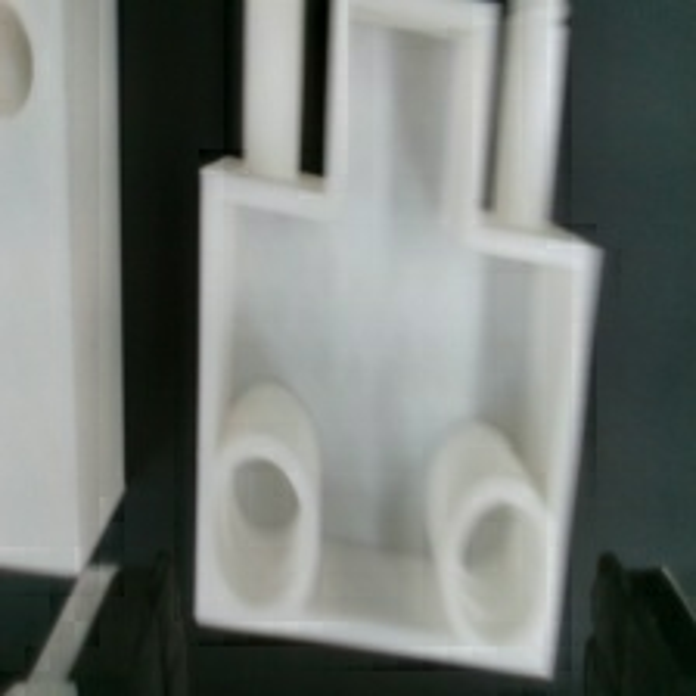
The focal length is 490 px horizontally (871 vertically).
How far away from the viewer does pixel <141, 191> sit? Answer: 14.9 centimeters.
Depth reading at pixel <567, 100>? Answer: 15.1 centimeters.
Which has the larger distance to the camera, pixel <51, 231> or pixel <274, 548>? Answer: Pixel <274, 548>.
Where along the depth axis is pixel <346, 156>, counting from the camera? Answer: 14.9 centimeters.
